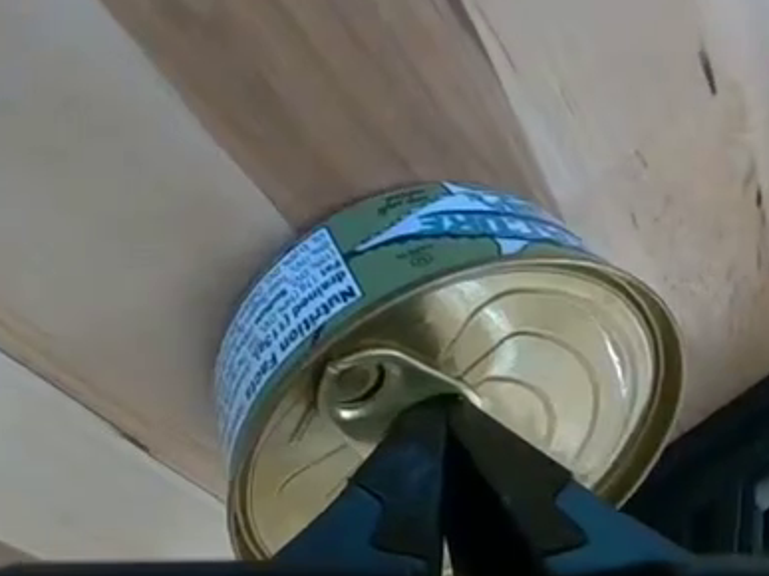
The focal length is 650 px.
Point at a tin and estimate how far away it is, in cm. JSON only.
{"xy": [444, 290], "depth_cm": 10.0}
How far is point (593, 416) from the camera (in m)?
0.130
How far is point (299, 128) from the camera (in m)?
0.102
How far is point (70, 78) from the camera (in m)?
0.088
